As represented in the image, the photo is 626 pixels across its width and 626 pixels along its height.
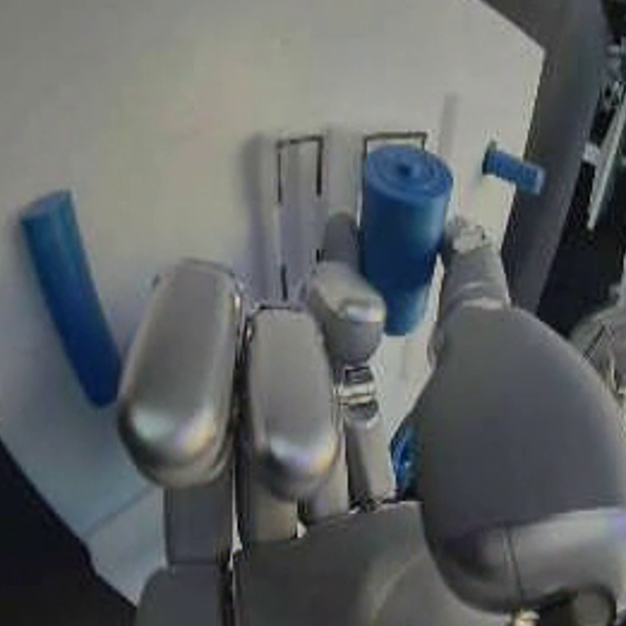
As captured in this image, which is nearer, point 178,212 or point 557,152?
point 178,212

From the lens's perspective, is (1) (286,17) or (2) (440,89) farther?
(2) (440,89)

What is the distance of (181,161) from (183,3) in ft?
0.128

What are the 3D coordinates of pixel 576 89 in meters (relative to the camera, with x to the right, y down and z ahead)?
(0.351, -0.262, 0.306)

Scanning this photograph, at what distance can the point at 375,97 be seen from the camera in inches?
5.17

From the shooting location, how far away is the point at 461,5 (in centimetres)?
13.6

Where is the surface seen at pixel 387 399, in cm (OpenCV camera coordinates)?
(5.7, 5.5, 24.5)

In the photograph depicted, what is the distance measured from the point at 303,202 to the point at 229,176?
1.19 inches

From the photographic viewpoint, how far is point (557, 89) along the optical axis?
0.859 ft

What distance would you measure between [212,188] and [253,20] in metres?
0.047

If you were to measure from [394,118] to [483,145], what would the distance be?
10.2cm

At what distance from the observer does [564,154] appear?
35.9 centimetres

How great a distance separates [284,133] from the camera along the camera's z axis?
0.378ft

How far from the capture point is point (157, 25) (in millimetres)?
76

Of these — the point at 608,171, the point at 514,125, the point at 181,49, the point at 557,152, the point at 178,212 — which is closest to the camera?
the point at 181,49

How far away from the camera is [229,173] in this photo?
4.30 inches

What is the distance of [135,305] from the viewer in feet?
0.347

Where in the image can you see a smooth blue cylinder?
[404, 226]
